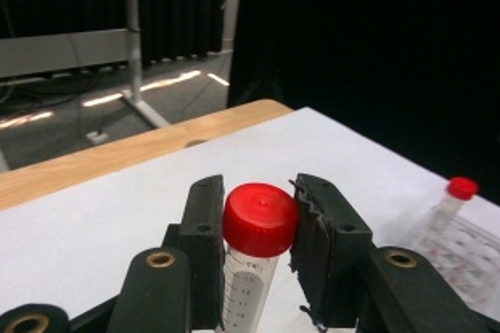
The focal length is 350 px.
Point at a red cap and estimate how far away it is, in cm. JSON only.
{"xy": [261, 208], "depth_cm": 8.7}
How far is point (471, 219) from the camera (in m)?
0.462
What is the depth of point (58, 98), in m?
1.873
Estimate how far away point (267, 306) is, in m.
0.328
